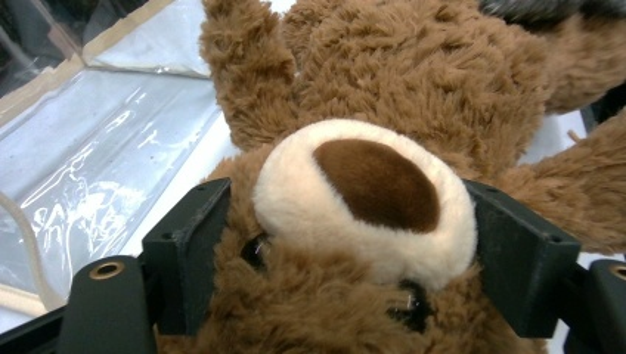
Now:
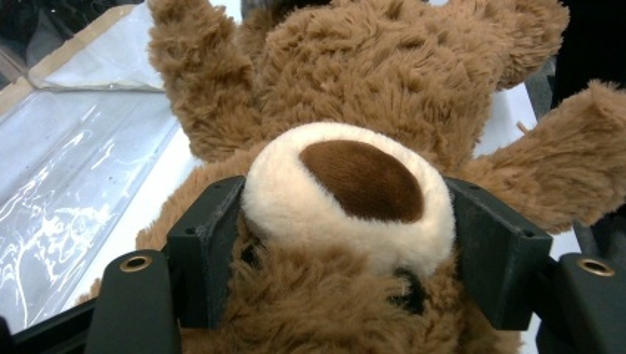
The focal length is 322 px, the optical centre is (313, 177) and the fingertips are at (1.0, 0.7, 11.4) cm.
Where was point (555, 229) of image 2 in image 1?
[608, 249]
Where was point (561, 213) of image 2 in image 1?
[614, 231]
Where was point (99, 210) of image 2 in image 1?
[138, 189]
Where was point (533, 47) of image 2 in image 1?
[596, 72]
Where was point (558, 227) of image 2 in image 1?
[611, 248]
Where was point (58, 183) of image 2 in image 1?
[103, 158]
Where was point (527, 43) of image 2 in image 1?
[590, 65]
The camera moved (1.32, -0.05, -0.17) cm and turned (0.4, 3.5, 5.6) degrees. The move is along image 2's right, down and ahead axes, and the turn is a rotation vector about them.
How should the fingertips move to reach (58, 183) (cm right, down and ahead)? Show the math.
Match in image 1: (103, 158)
Lens distortion: small
Without the rotation = (103, 158) rotated by (-0.4, -3.5, -5.6) degrees = (73, 182)
Shift in x = 73 − 58 = 15 px
Pixels from centre = 73 − 313 = -240 px
Depth = (focal length × move right − pixels from centre × move ahead) ÷ shift = (322 × 1.32 − (-240) × (-0.17)) ÷ 15 = (425.04 − 40.8) ÷ 15 = 384.24 ÷ 15 = 25.6 cm
Right of the camera ≈ -20.5 cm
Down from the camera ≈ 0.5 cm
Offset = (right, down, depth) − fingertips = (-20.5, 0.5, 25.6) − (1.0, 0.7, 11.4) = (-21.5, -0.2, 14.2) cm
Between the fingers? no
